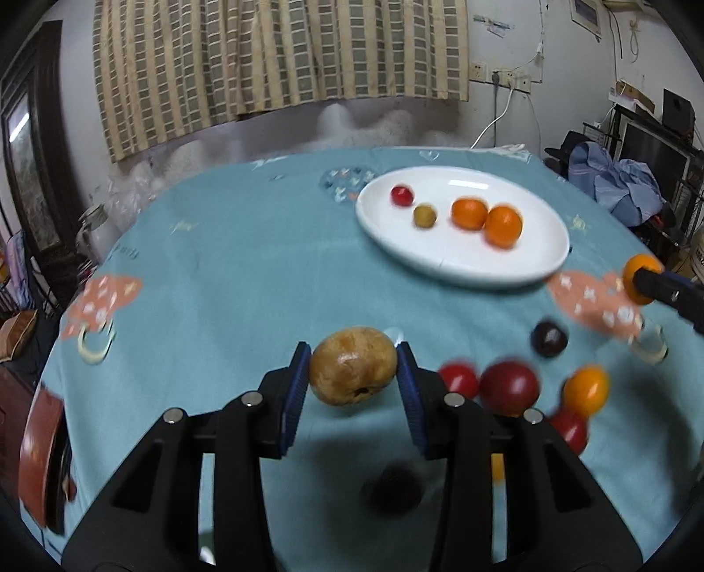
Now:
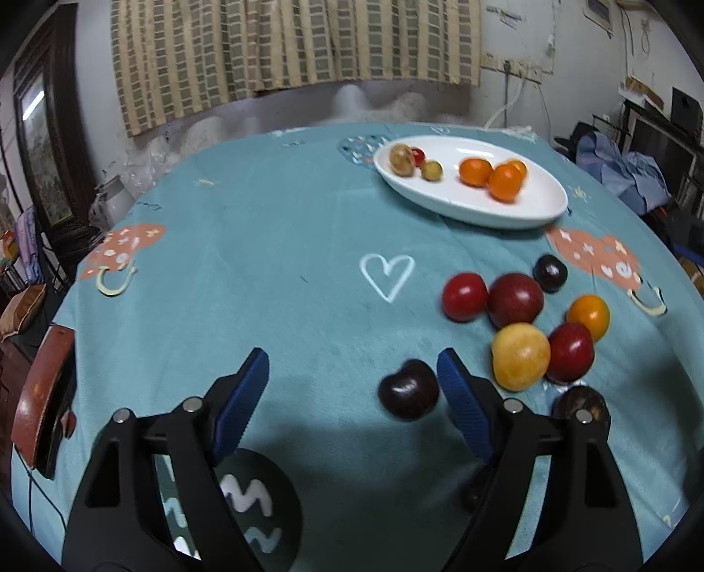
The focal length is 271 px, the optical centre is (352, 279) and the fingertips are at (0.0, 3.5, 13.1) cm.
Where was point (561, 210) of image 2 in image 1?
[563, 259]
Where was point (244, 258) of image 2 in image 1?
[221, 329]
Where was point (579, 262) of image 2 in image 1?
[580, 314]
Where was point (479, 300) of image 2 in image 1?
[471, 393]
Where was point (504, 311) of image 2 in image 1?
[498, 404]
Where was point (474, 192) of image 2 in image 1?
[468, 237]
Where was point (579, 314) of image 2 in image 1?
[577, 393]
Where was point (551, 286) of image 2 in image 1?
[550, 353]
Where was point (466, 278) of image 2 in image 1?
[456, 369]
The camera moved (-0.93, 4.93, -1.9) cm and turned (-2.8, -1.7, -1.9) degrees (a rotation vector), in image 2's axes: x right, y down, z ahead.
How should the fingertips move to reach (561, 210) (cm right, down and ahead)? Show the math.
Same point in image 1: (563, 259)
Lens distortion: too large to triangulate
Depth by eye: about 21.5 cm
Right of the camera: about 22.0 cm
Down from the camera: about -7.3 cm
Offset = (right, down, depth) - fingertips = (22.0, -7.3, 21.5) - (0.0, 3.5, 13.1) = (22.0, -10.8, 8.4) cm
Would the fingertips close on that exact spot? no
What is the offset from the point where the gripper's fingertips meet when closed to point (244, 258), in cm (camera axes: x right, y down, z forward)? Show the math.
Same point in image 1: (221, 329)
Lens distortion: too large to triangulate
Depth by eye: about 23.0 cm
Right of the camera: about -9.7 cm
Down from the camera: about -1.9 cm
Offset = (right, down, depth) - fingertips = (-9.7, -1.9, 23.0) - (0.0, 3.5, 13.1) = (-9.7, -5.4, 9.9) cm
Would the fingertips close on that exact spot? no
